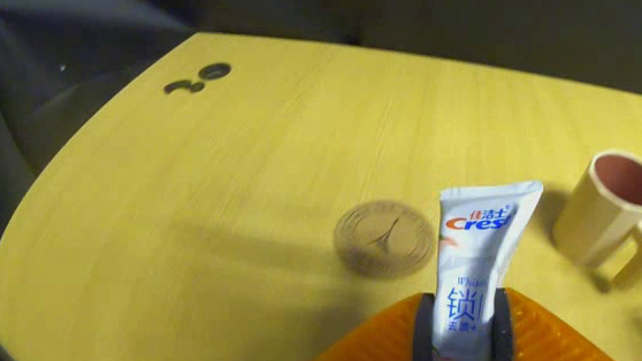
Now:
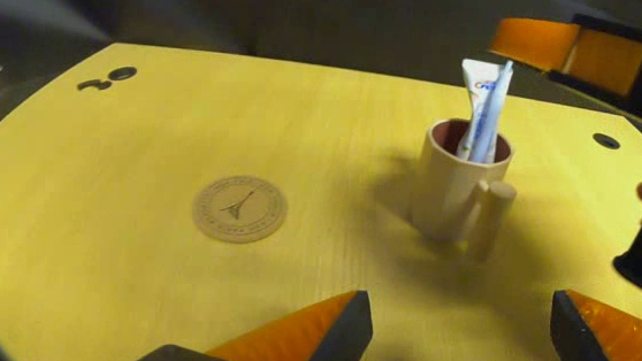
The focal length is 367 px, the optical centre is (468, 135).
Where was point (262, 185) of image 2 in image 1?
[406, 211]
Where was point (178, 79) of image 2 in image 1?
[281, 77]
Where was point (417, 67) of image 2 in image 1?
[531, 62]
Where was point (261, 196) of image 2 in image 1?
[407, 224]
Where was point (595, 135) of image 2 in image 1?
out of view
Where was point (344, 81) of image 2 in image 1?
[462, 77]
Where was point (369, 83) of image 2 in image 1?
[488, 80]
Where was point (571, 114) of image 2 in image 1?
out of view
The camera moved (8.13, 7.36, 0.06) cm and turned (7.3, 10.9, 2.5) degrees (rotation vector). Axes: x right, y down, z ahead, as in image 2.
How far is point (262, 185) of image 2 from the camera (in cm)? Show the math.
Match in image 1: (406, 211)
Lens distortion: too large to triangulate
Depth ≈ 32.3 cm
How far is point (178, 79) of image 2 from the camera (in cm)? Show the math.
Match in image 1: (281, 77)
Lens distortion: too large to triangulate
Depth ≈ 43.3 cm
